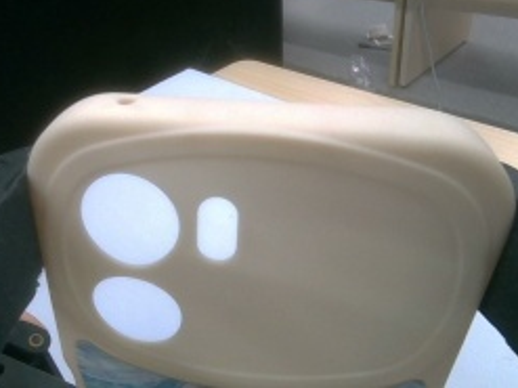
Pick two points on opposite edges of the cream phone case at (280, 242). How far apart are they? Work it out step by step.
True size ~ 8.1 cm
Endpoints: (41, 239), (501, 246)
Apparent size = sqrt((501 - 41)**2 + (246 - 239)**2) = 460 px
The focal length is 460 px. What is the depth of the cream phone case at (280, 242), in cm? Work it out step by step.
Distance from the camera = focal length * true size / apparent size = 460 * 8.1 / 460 = 8.1 cm
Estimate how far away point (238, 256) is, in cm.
8.1
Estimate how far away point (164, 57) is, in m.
1.415
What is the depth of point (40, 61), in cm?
98.8
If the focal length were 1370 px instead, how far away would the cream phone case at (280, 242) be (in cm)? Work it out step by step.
Distance from the camera = focal length * true size / apparent size = 1370 * 8.1 / 460 = 24.1 cm
